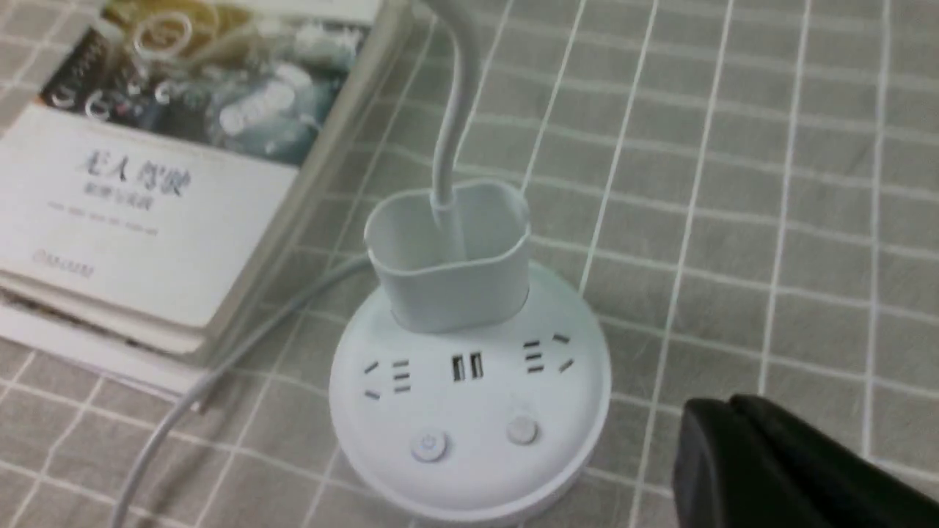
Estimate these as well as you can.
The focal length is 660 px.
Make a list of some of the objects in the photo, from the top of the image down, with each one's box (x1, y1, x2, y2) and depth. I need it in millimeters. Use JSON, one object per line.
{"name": "white book", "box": [0, 0, 412, 397], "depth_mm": 368}
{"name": "white round power strip", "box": [329, 264, 611, 526], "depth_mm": 299}

